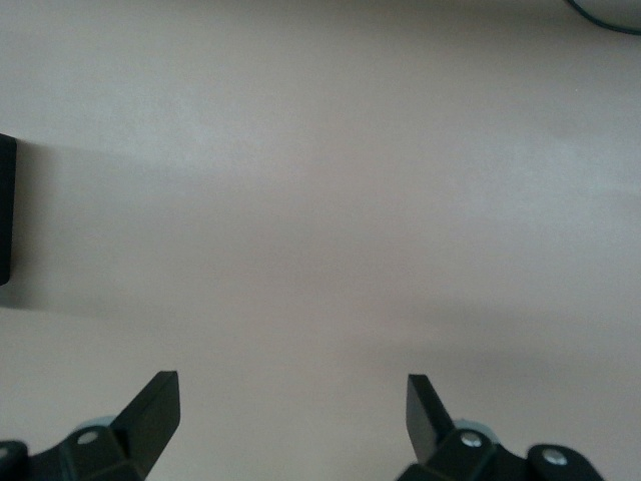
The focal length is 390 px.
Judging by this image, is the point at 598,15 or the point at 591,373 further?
the point at 591,373

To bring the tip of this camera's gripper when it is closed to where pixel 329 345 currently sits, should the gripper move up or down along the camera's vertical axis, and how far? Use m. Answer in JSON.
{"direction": "down", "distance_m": 0.098}

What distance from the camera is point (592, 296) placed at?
0.583 m

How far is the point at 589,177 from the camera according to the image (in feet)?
1.859

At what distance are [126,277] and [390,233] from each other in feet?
1.324

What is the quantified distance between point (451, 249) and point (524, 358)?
0.206 metres

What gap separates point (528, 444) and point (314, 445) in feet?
1.100

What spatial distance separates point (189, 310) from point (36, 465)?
507 millimetres

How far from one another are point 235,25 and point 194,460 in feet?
2.183

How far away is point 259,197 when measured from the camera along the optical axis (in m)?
0.574

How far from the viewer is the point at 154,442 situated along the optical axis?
0.128 meters

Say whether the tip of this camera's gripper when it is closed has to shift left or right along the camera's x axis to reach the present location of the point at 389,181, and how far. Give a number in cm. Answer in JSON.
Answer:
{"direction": "right", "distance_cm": 10.8}

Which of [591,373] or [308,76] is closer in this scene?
[308,76]

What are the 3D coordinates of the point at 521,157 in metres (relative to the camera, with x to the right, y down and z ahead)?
(0.291, -0.124, 0.565)

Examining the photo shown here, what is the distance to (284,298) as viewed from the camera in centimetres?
58.7

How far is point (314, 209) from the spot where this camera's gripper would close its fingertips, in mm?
425

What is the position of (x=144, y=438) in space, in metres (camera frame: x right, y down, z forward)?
(-0.056, 0.062, 0.121)

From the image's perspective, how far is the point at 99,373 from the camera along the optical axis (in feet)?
1.969

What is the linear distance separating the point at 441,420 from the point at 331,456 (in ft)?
1.875

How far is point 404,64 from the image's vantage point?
55.5 cm

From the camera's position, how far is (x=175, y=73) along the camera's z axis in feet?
1.832

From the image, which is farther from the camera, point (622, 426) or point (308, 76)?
point (622, 426)

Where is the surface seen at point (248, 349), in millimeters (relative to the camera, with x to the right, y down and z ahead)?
(-114, 165, 595)

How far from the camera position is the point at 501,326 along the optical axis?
588 millimetres

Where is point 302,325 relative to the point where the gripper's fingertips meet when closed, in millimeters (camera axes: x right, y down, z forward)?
(-20, 67, 426)
